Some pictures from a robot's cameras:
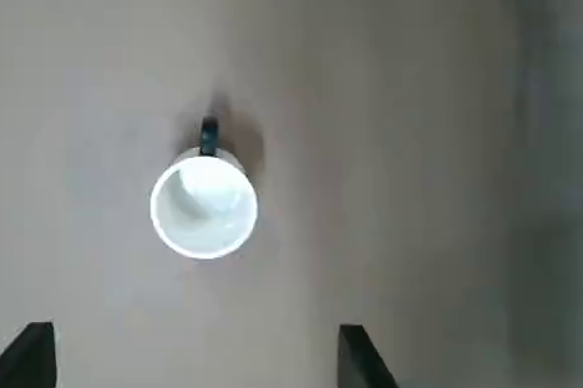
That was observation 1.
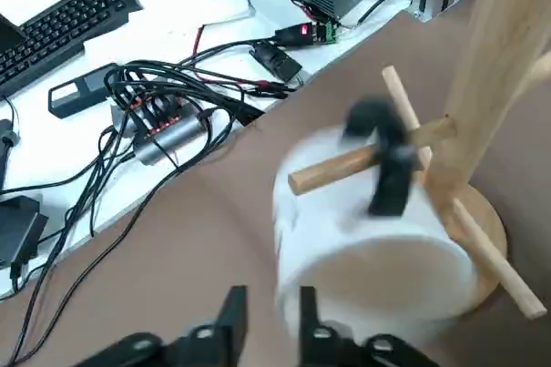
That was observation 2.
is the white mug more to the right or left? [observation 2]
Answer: right
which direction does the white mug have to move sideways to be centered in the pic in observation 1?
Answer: right
